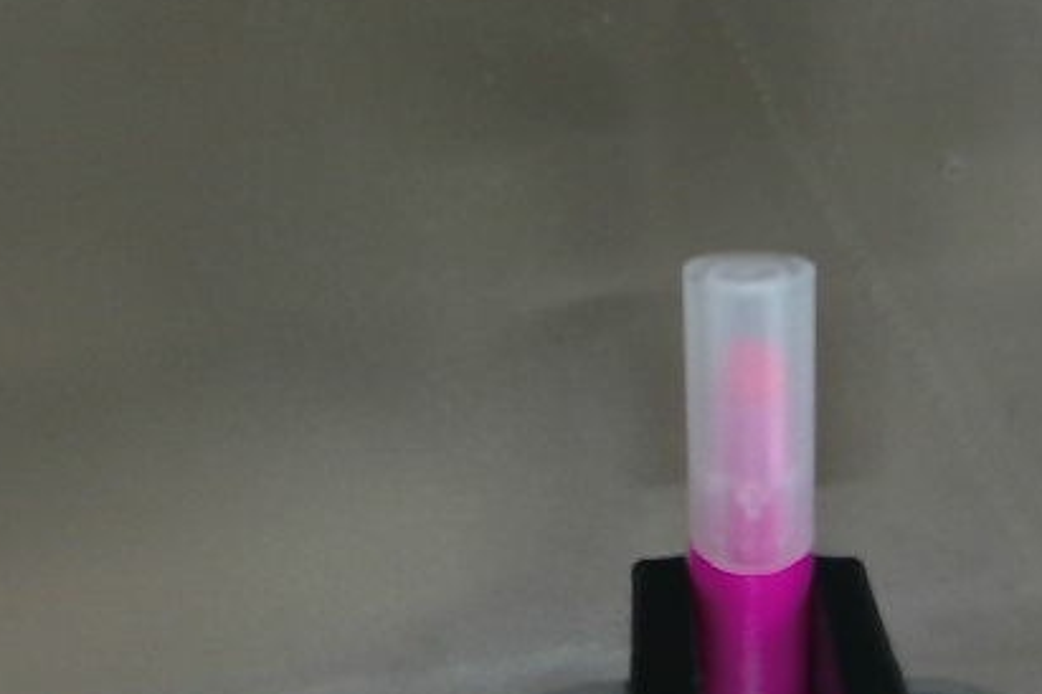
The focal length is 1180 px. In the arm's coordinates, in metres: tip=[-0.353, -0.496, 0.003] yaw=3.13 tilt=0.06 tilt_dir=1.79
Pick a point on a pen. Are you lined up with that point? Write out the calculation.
Pen: pixel (746, 300)
Where the gripper would land: (747, 631)
Error right in the picture ≈ -0.002 m
Error up in the picture ≈ 0.049 m
Picture right, in the arm's axes = (cos(yaw), sin(yaw)) = (cos(3.13), sin(3.13)) = (-1.000, 0.012)
Picture up, in the arm's axes = (-sin(yaw), cos(yaw)) = (-0.012, -1.000)
Move = error right × picture right + error up × picture up = -0.002 × (-1.000, 0.012) + 0.049 × (-0.012, -1.000) = (0.001, -0.049) m
Goal = tip + move = (-0.353, -0.496) + (0.001, -0.049) = (-0.352, -0.545) m
Distance to move = √(0.001² + (-0.049)²) = 0.049 m
Lined up (within 0.02 m)? 0.049 ≥ 0.02, so no
